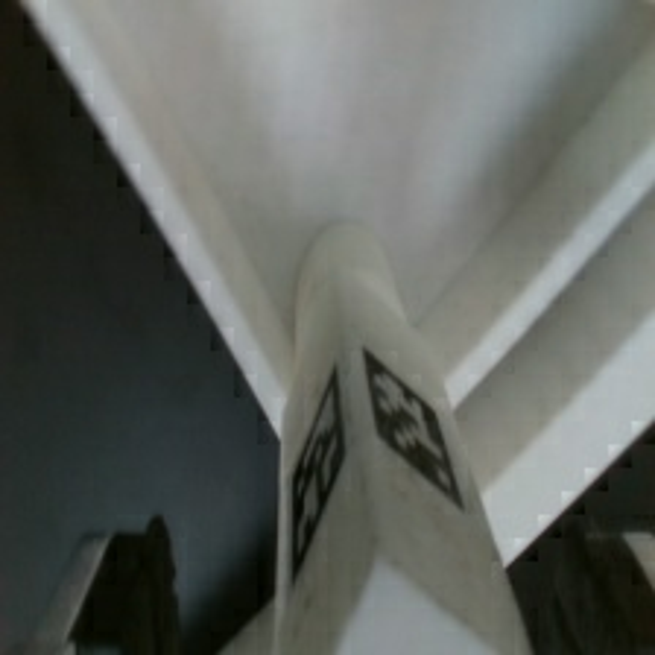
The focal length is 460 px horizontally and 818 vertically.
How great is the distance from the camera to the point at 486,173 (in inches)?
6.04

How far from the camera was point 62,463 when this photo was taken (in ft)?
0.541

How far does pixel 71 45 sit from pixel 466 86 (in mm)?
114

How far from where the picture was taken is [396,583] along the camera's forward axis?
0.233 feet

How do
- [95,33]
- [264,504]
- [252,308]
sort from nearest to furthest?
[95,33]
[252,308]
[264,504]

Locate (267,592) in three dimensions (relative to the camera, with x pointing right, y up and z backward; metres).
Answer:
(-0.026, -0.061, -0.187)

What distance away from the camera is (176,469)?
6.68 inches

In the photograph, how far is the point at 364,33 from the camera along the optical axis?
5.49 inches

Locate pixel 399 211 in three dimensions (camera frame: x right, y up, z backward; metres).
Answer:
(0.022, 0.021, -0.154)

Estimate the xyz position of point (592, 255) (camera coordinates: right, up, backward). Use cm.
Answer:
(8.3, 1.2, -14.8)

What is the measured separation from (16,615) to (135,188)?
0.112m

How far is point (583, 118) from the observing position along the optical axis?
0.497 feet

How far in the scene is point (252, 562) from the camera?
0.182 m

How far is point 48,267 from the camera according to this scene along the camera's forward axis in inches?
5.83

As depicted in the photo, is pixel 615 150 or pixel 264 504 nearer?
pixel 615 150

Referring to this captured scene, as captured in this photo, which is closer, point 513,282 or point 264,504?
point 513,282

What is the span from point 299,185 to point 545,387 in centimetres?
8.6

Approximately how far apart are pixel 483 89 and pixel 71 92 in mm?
125

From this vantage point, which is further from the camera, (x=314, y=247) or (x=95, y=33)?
(x=314, y=247)

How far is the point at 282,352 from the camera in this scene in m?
0.154

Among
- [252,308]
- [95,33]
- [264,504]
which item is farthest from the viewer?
[264,504]

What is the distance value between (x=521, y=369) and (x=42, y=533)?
17.4 centimetres

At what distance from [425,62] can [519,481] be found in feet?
0.262
